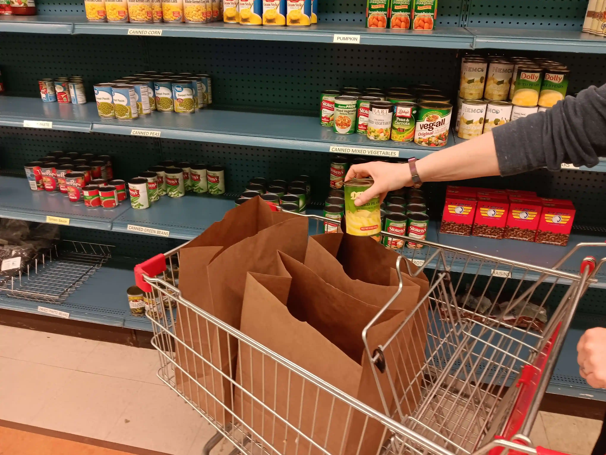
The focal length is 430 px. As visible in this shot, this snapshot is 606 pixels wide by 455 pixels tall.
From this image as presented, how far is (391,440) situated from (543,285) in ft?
5.67

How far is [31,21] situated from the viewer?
186 cm

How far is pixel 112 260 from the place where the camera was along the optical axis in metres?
2.71

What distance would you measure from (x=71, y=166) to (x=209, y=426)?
1.53 metres

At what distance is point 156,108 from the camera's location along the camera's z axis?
210 cm

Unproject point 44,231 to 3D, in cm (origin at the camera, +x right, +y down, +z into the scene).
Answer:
(-162, 2, 269)

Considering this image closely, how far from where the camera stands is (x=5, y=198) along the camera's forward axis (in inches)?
90.0

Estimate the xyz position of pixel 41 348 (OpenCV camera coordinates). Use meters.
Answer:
(-1.39, 0.64, 2.28)

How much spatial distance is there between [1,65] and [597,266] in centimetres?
301

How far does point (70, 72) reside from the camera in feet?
7.92

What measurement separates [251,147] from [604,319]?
2060 mm

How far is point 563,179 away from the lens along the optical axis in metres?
2.05

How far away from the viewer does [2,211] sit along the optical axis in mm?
2156

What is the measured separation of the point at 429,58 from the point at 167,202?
147 cm

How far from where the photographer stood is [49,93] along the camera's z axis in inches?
87.9

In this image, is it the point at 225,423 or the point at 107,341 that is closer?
the point at 225,423

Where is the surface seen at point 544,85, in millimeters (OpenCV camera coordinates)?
(899, -528, 1597)

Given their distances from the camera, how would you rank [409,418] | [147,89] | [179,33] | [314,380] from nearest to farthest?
[314,380] → [409,418] → [179,33] → [147,89]

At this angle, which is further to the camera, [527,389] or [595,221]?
[595,221]

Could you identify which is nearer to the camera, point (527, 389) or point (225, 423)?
point (527, 389)

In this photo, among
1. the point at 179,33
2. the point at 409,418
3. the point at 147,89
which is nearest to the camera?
the point at 409,418

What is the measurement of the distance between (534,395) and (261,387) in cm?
54

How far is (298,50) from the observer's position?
2080 millimetres
